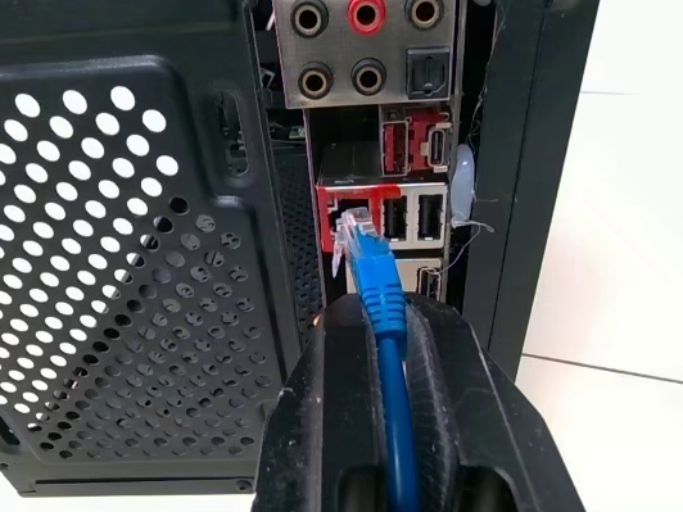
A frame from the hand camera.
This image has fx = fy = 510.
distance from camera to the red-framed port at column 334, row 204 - 0.12 metres
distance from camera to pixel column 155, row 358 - 0.15 metres
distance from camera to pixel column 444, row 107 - 0.11 metres
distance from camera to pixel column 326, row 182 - 0.12 metres
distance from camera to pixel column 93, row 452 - 0.18 metres
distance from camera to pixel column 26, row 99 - 0.11 metres
